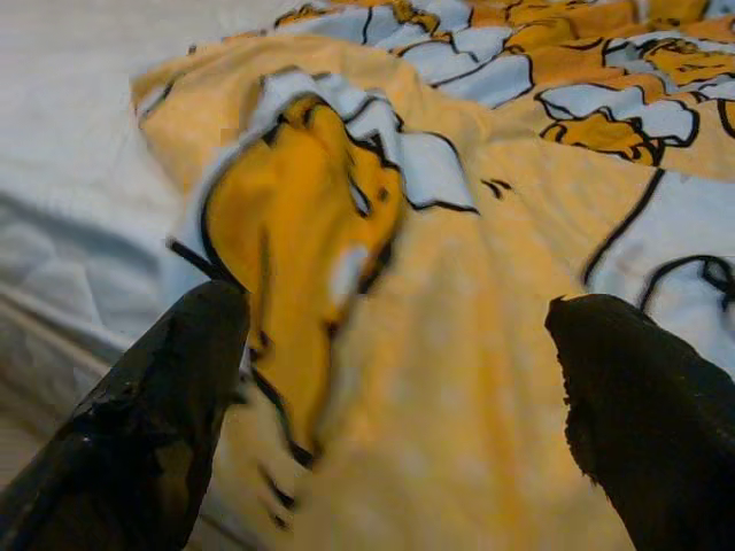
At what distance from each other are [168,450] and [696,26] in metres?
0.807

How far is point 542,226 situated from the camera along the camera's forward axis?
28.0 cm

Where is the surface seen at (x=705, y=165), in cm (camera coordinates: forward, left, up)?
(34.3, -25.2, 7.8)

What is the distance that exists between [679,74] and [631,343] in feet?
1.821

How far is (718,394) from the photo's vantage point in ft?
0.207

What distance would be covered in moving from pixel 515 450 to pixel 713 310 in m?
0.139

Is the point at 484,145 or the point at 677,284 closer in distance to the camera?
the point at 677,284

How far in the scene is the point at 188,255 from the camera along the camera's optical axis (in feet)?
0.756

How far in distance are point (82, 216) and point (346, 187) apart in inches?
8.77

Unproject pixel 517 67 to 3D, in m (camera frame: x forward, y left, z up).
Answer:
(0.480, -0.156, 0.212)

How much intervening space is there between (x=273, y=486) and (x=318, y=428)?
3.3 centimetres

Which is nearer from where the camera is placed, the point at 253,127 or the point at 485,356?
the point at 485,356

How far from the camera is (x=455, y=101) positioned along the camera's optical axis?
0.390m

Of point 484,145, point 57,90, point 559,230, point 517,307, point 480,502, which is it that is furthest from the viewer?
point 57,90

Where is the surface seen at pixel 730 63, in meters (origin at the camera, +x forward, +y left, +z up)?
(0.503, -0.396, 0.225)

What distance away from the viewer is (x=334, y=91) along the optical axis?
0.924ft

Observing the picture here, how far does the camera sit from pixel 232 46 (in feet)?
1.315

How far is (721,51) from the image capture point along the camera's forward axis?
54.5 centimetres

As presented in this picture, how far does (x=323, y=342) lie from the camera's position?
19.5cm

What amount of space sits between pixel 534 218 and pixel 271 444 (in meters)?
0.198

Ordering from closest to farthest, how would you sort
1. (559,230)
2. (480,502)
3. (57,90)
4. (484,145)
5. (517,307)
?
(480,502) → (517,307) → (559,230) → (484,145) → (57,90)

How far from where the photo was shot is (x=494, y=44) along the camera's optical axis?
0.546 metres

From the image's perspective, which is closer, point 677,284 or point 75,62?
point 677,284
